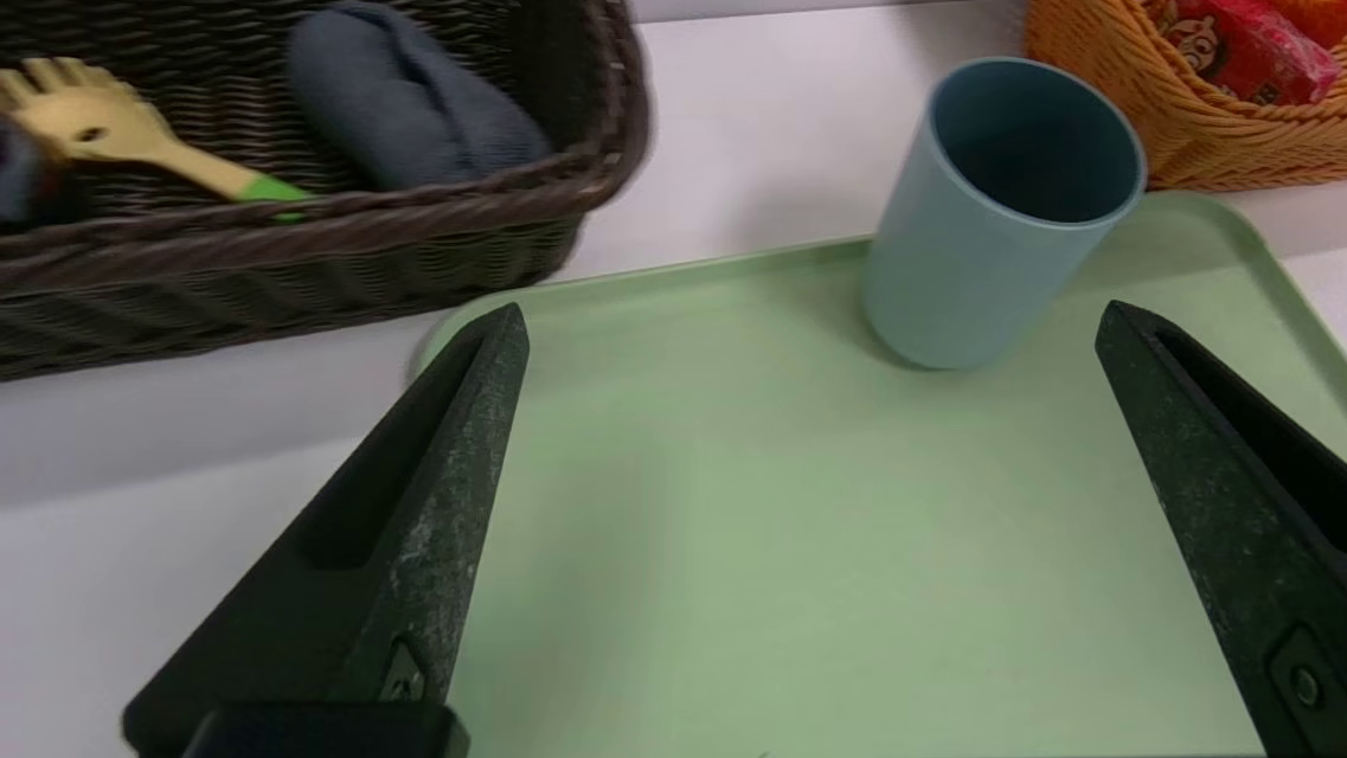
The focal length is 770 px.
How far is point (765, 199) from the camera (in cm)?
35.4
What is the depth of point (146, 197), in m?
0.30
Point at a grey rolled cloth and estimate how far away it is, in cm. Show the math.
Pixel: (403, 103)
Opposite edges: (360, 164), (451, 56)
Apparent size = √((451 - 360)² + (164 - 56)²) = 141 px
Real size ≈ 5.6 cm
Depth = focal length × real size / apparent size = 770 × 5.6 / 141 = 30.6 cm
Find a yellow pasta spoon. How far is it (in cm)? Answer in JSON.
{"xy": [107, 137], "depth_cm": 28.7}
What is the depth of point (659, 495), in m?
0.28
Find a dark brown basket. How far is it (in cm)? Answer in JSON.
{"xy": [354, 232], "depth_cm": 20.9}
